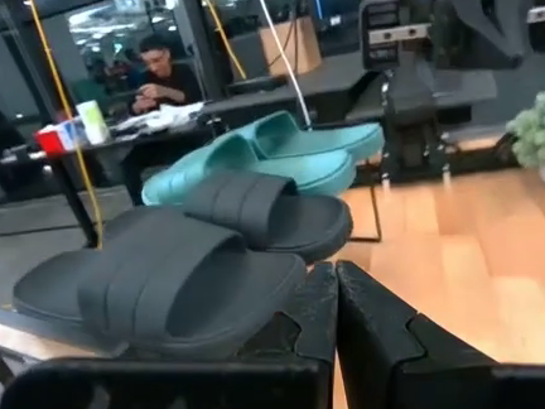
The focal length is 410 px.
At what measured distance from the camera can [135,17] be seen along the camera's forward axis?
346.2cm

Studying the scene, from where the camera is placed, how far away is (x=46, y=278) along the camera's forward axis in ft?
1.08

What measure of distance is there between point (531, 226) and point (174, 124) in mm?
1919

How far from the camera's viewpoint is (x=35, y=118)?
4.09m

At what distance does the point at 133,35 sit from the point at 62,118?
4.540 ft

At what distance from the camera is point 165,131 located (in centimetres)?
219.0

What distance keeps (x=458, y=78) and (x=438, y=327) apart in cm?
116.4

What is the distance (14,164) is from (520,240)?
291.8 centimetres

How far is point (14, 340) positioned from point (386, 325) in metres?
0.34

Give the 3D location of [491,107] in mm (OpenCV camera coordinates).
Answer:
(510, -224, 919)

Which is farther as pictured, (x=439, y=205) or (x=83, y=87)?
(x=83, y=87)

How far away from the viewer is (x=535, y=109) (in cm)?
56.9

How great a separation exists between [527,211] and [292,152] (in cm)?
35.3

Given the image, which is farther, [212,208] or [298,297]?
[212,208]

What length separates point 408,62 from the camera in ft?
1.14

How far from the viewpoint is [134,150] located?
2637 millimetres

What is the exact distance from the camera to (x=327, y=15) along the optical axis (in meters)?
1.05

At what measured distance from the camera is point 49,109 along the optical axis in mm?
4030

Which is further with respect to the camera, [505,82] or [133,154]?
[133,154]

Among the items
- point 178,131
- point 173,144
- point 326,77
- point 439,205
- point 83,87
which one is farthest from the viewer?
point 83,87

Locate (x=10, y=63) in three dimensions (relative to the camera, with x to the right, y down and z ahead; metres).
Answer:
(-2.393, -1.289, 3.890)

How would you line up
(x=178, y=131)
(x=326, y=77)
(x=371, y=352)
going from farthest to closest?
(x=178, y=131)
(x=326, y=77)
(x=371, y=352)

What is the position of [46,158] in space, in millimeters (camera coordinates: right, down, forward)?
(-1364, -277, 2550)
